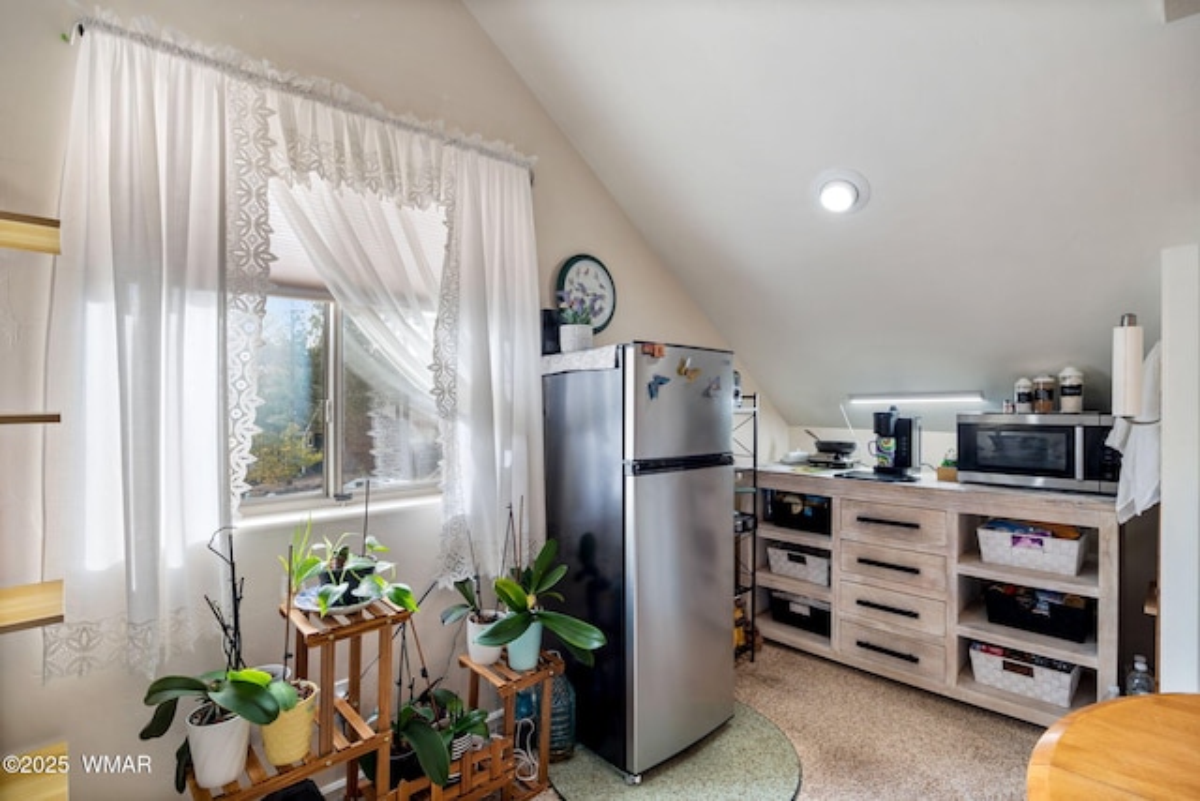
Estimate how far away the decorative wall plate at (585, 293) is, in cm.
265.2
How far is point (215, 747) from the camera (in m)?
1.328
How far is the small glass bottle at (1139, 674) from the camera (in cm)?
203.5
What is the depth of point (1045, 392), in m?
2.463
